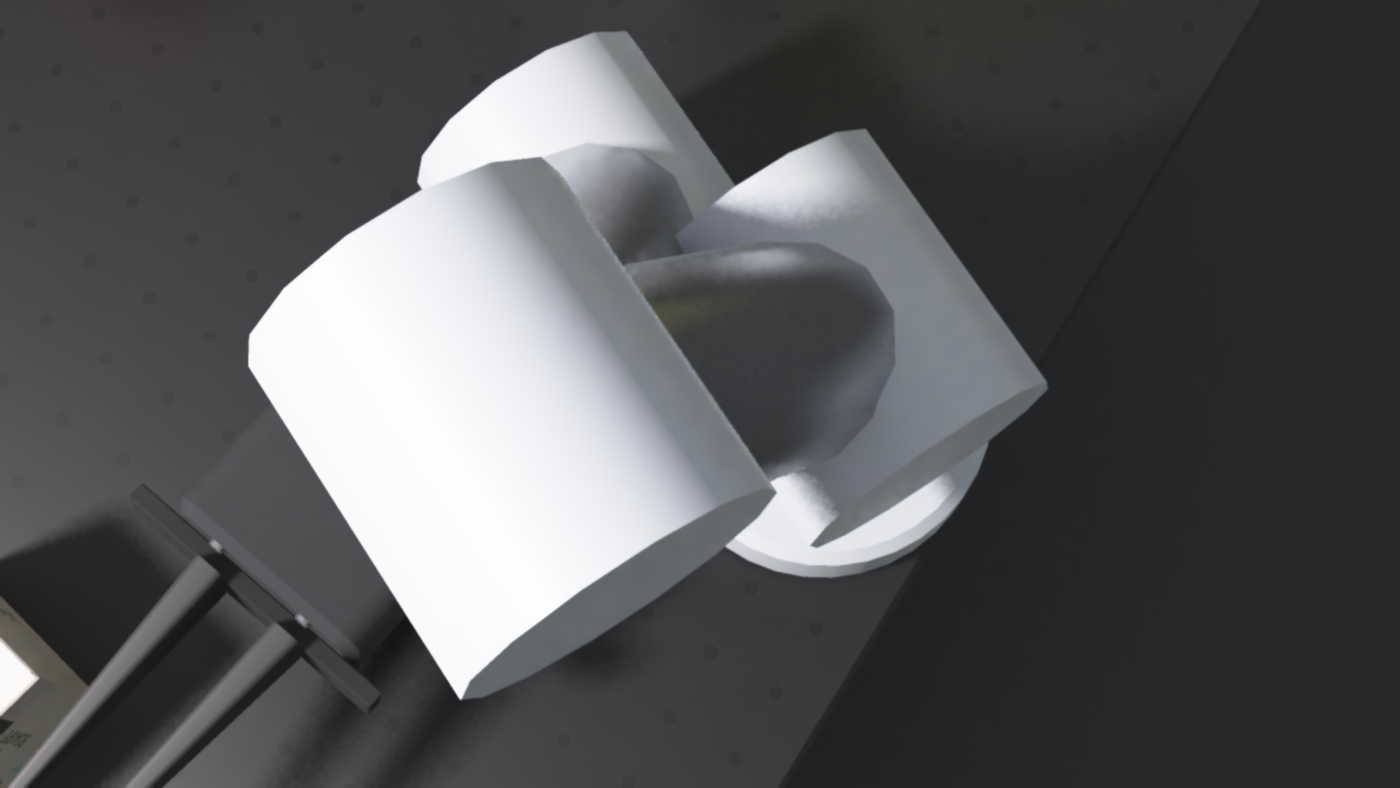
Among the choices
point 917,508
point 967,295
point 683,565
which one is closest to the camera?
point 683,565

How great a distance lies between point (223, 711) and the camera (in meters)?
0.65

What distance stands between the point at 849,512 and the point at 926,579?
2.853 feet

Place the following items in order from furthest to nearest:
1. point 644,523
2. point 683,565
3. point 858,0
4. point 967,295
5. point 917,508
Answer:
1. point 858,0
2. point 917,508
3. point 967,295
4. point 683,565
5. point 644,523

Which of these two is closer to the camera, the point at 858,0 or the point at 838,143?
the point at 838,143

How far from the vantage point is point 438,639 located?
0.49 m

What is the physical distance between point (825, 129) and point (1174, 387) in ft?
2.58

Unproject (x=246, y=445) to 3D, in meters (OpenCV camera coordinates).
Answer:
(-0.136, 0.015, 0.664)

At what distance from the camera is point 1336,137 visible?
1569mm

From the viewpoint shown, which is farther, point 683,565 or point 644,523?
point 683,565

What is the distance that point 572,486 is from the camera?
18.51 inches

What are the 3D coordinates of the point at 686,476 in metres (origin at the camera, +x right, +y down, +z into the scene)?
(-0.003, 0.018, 0.478)

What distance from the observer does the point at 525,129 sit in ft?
2.26

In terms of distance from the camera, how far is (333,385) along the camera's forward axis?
0.49 meters

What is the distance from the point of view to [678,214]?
2.178 ft

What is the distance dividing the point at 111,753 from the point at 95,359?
0.452 ft

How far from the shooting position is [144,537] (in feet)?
2.51

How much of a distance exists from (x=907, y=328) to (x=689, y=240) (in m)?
0.07

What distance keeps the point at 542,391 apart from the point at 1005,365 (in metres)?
0.20

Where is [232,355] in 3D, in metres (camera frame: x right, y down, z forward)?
(-0.165, -0.014, 0.779)

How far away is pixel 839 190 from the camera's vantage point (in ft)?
2.09

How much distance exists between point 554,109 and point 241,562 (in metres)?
0.17
